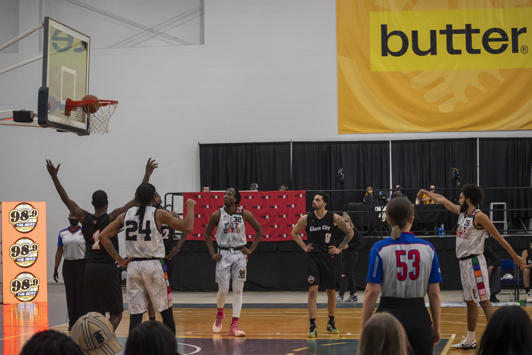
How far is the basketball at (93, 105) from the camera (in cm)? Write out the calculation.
Edge pixels: (90, 94), (90, 113)
Physical size ≈ 24.7 cm
Size in the image = 113 - 94 = 19 px
Focal length ≈ 980 px
Depth = focal length * physical size / size in the image = 980 * 24.7 / 19 = 1274.0 cm
